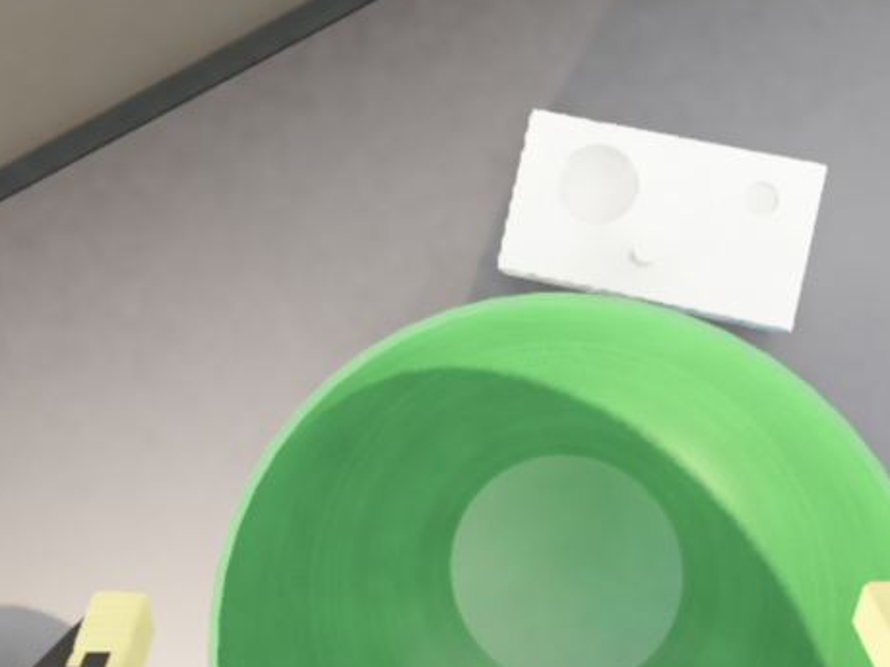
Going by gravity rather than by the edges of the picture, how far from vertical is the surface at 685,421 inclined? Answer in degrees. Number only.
44

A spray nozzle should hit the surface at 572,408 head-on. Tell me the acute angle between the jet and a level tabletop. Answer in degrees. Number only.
49

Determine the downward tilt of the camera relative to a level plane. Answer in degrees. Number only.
82

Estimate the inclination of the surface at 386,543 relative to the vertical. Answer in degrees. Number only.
45

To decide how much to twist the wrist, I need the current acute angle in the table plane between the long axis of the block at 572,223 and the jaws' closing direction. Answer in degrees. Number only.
13

